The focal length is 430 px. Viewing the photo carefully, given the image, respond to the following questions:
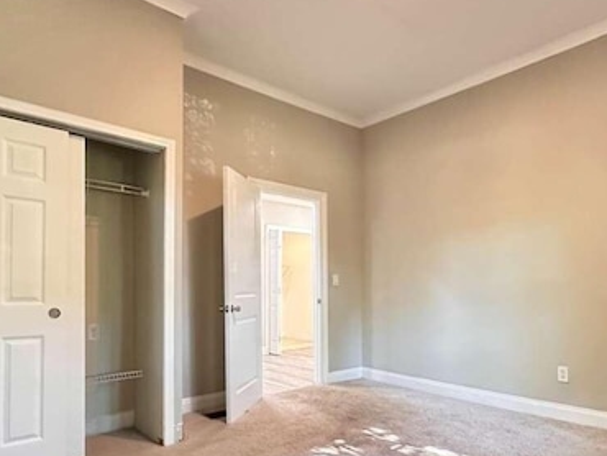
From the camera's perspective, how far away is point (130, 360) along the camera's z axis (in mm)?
3366

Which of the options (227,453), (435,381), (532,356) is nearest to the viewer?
(227,453)

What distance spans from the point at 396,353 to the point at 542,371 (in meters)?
1.66

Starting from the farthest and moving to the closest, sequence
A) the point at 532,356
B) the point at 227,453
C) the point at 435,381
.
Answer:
the point at 435,381
the point at 532,356
the point at 227,453

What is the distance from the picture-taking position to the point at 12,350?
8.27ft

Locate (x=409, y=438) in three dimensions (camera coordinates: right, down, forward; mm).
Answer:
(768, 1520, 2834)

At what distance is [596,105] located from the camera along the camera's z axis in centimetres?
326

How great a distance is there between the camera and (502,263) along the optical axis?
3728 mm

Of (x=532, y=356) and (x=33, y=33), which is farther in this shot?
(x=532, y=356)

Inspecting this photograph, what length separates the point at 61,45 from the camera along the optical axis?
9.41ft

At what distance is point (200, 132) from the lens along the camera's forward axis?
13.5 feet

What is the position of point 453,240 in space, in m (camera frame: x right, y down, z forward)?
(1.53, 0.15, 4.19)

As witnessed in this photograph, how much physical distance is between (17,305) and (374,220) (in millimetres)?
3582

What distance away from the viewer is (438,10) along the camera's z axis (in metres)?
3.23

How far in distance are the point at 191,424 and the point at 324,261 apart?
221cm

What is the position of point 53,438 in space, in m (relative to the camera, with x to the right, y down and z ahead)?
(-1.46, 1.26, 2.55)

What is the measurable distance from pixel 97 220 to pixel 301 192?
2016 millimetres

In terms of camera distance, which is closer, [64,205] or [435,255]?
[64,205]

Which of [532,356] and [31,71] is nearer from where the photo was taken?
[31,71]

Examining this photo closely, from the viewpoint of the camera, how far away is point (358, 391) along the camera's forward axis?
14.0ft

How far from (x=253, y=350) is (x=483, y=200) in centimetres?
256

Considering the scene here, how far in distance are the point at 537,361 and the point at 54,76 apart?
3.97 metres

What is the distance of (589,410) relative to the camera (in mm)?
2946
